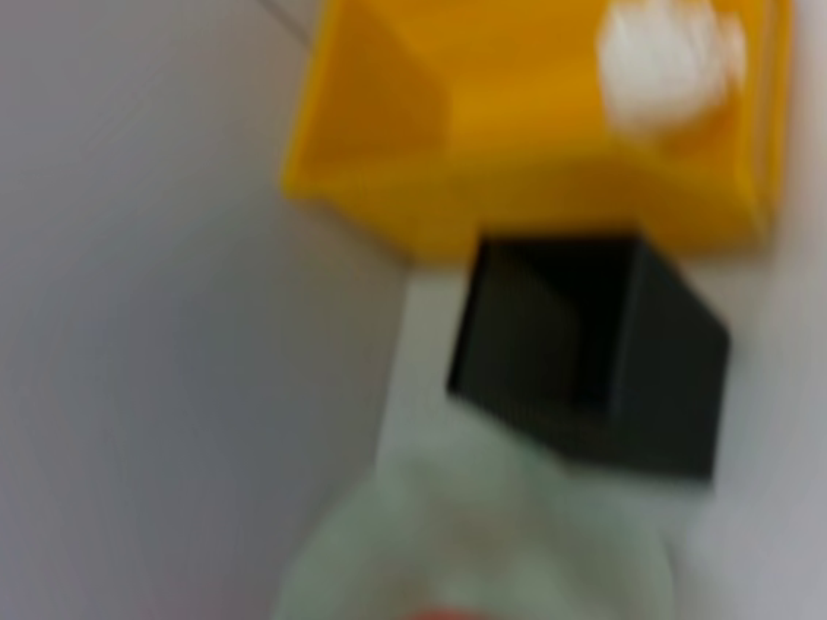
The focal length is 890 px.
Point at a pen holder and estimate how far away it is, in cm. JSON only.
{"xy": [589, 350], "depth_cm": 44.5}
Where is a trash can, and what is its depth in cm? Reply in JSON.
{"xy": [506, 196], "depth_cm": 41.1}
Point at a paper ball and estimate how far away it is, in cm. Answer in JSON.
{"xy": [668, 47], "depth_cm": 43.0}
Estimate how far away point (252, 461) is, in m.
0.438
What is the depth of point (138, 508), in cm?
38.7
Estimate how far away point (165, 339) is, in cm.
40.2
